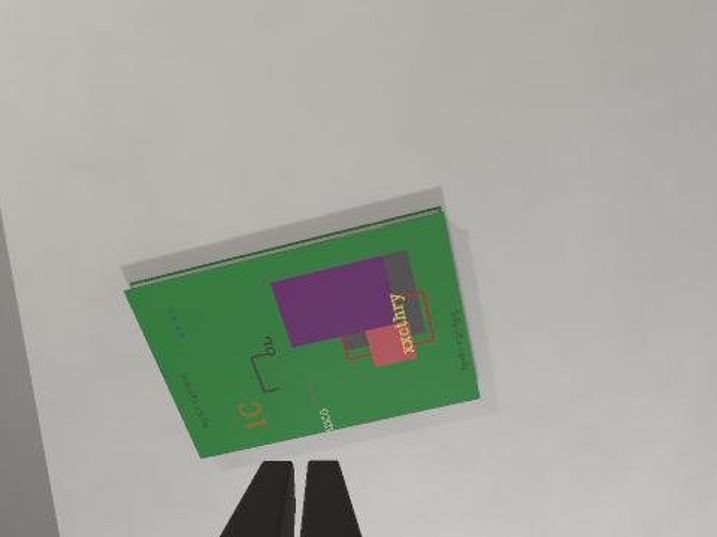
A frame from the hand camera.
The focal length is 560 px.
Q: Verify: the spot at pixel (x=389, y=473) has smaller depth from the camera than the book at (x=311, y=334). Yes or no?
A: No
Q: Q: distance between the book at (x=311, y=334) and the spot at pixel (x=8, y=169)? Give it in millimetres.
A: Best guess: 211 mm.
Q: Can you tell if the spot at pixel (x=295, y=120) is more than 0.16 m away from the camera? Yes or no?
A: Yes
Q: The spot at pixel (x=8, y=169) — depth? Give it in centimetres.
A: The spot at pixel (x=8, y=169) sits about 33.0 cm away.
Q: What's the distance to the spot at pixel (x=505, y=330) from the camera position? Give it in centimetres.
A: The spot at pixel (x=505, y=330) sits about 38.6 cm away.
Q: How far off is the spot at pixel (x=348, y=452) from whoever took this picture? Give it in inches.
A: Roughly 16.7 in.
